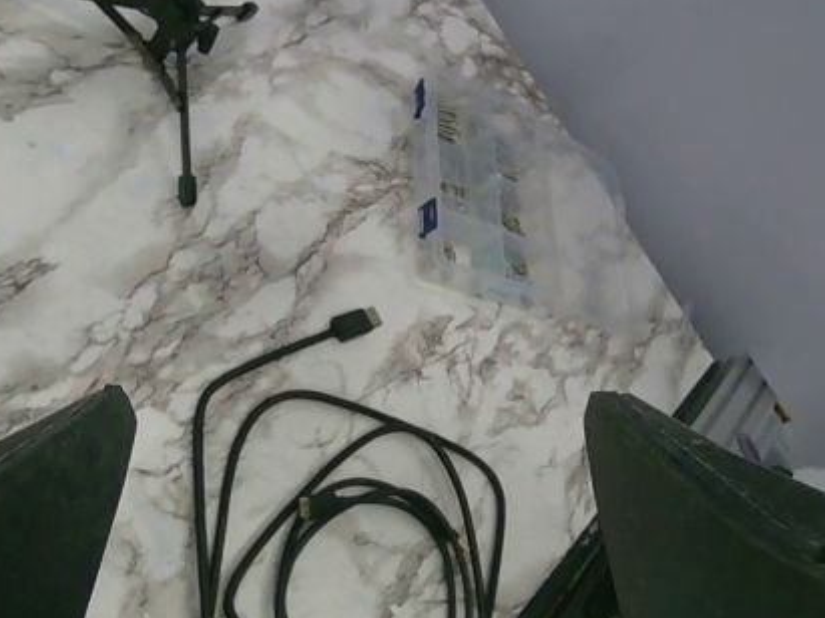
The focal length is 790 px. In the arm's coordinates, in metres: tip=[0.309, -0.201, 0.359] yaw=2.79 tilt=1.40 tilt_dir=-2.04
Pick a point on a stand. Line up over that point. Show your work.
Stand: pixel (179, 13)
Spot straight below the gripper: (19, 609)
Error right in the picture: about 0.006 m
Error up in the picture: about 0.356 m
Picture right, in the arm's axes = (cos(yaw), sin(yaw)) = (cos(2.79), sin(2.79)) = (-0.939, 0.344)
Picture up, in the arm's axes = (-sin(yaw), cos(yaw)) = (-0.344, -0.939)
Move = error right * picture right + error up * picture up = 0.006 * (-0.939, 0.344) + 0.356 * (-0.344, -0.939) = (-0.128, -0.332) m
Goal = tip + move = (0.309, -0.201) + (-0.128, -0.332) = (0.181, -0.533) m
Distance to move = sqrt((-0.128)^2 + (-0.332)^2) = 0.356 m
Lined up before the move (within 0.02 m)? 0.356 >= 0.02, so no
